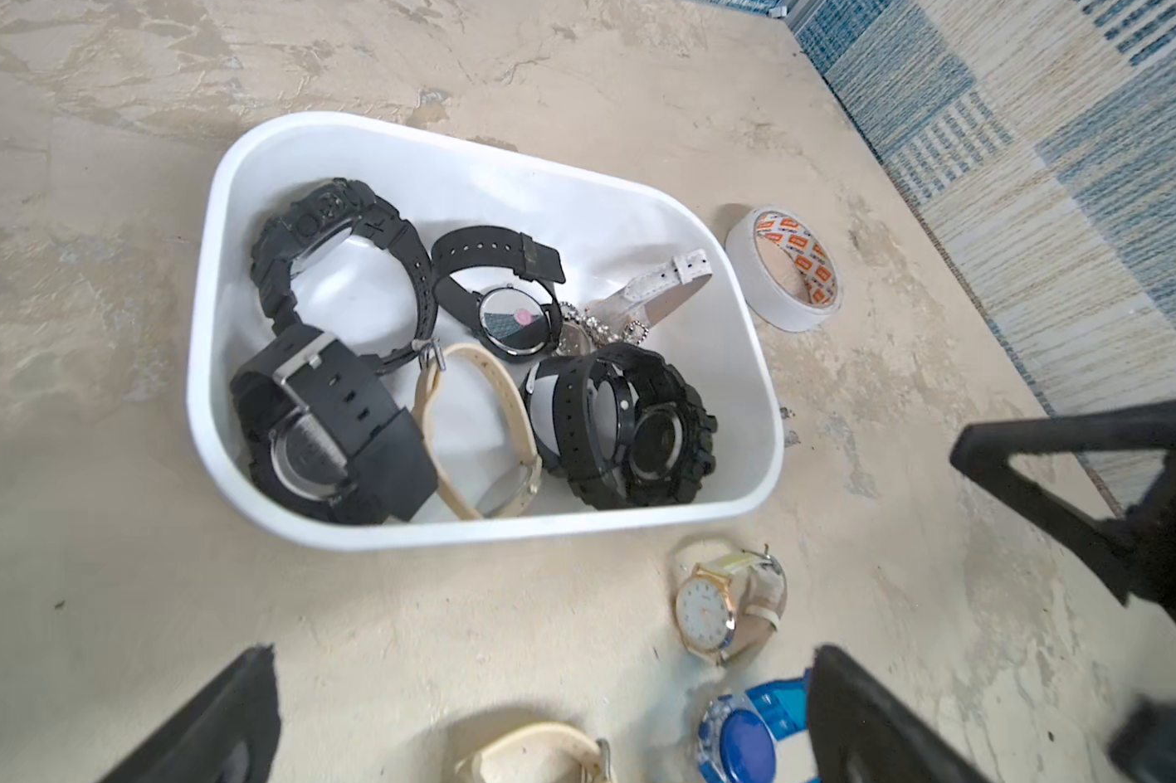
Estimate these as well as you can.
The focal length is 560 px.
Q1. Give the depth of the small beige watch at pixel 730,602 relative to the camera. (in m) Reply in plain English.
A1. The depth is 0.248 m.

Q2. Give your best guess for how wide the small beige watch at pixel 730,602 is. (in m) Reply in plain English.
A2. 0.042 m

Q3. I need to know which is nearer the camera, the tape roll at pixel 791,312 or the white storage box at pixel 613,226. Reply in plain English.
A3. Should be the white storage box.

